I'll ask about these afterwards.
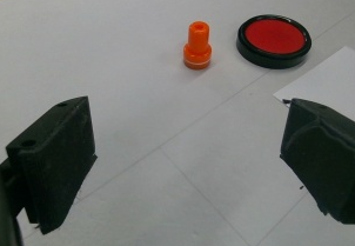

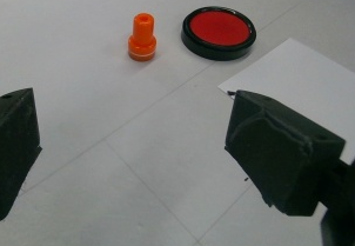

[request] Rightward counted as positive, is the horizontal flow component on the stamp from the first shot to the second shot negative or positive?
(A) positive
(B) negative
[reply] (B)
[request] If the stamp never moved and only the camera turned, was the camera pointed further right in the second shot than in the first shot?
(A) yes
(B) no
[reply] (A)
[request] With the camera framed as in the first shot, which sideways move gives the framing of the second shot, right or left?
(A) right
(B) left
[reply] (A)
